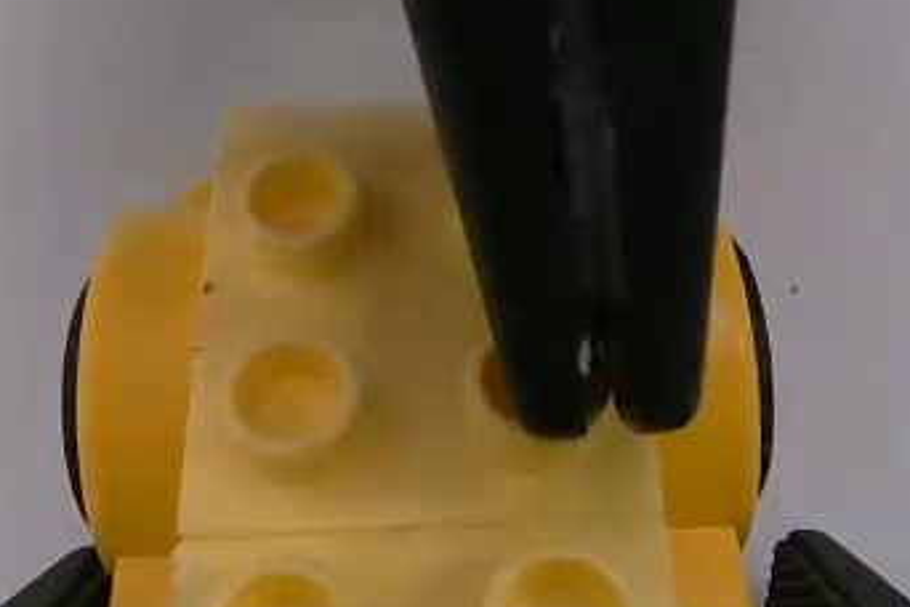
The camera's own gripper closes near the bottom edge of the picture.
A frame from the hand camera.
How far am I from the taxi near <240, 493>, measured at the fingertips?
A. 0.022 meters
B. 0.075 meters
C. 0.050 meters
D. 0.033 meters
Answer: D.
